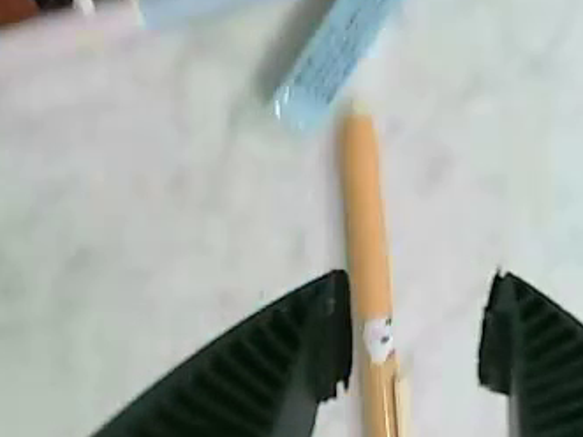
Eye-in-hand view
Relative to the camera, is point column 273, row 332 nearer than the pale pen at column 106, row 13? yes
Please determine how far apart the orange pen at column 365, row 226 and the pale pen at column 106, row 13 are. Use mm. 97 millimeters
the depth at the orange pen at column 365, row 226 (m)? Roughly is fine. 0.24 meters
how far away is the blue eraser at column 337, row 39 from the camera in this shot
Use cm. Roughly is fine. 22 centimeters
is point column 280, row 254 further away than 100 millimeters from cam yes
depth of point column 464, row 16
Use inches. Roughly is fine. 9 inches
